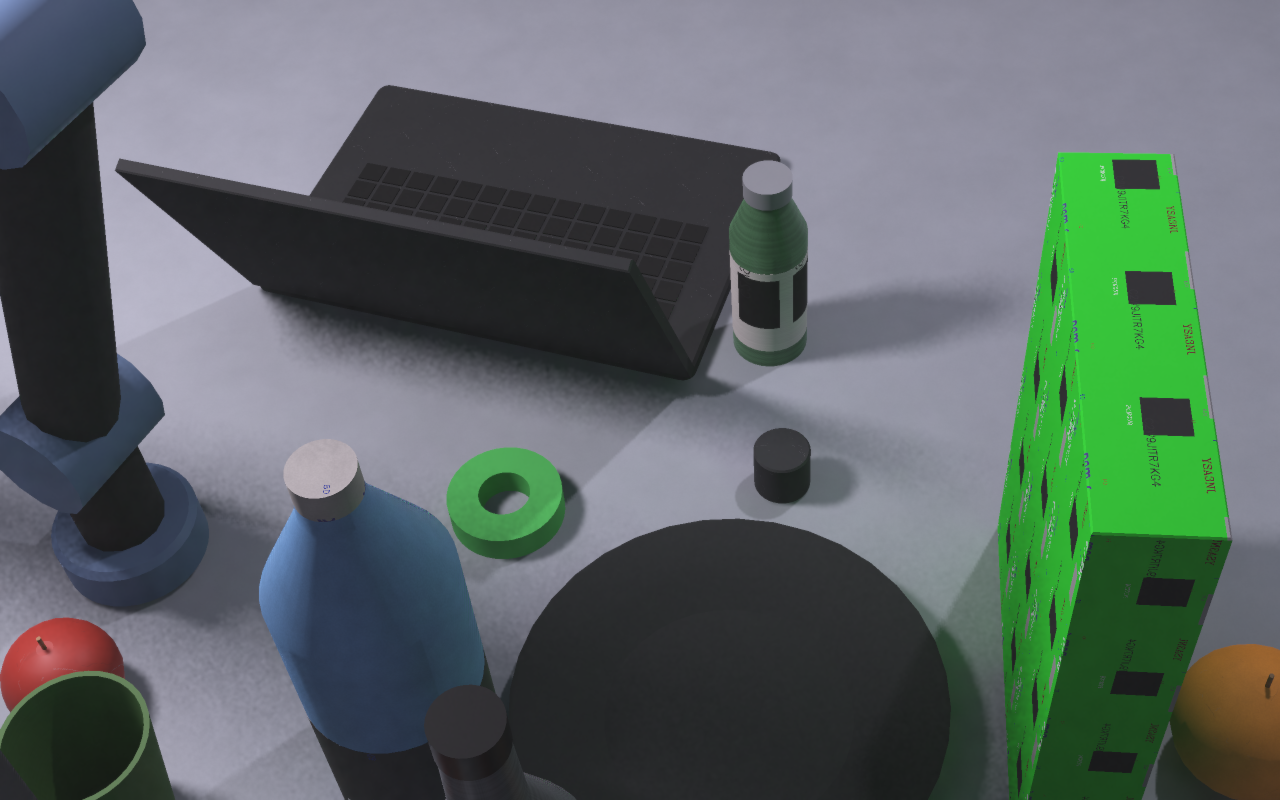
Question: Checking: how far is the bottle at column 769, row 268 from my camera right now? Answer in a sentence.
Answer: Looking through the camera, the bottle at column 769, row 268 is about 103 centimeters away.

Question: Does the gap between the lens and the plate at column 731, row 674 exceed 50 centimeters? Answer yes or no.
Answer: yes

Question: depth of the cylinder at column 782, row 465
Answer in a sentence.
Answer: The camera is separated from the cylinder at column 782, row 465 by 100 centimeters.

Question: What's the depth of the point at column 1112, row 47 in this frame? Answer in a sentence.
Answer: The point at column 1112, row 47 is at a depth of 128 centimeters.

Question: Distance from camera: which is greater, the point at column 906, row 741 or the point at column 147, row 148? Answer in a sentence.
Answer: Out of the point at column 906, row 741 and the point at column 147, row 148, the one further from the camera is the point at column 147, row 148.

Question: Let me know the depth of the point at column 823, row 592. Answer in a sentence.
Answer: The point at column 823, row 592 sits 97 centimeters from the camera.

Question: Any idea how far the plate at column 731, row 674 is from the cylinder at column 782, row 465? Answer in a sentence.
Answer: From the plate at column 731, row 674 to the cylinder at column 782, row 465 it is 13 centimeters.

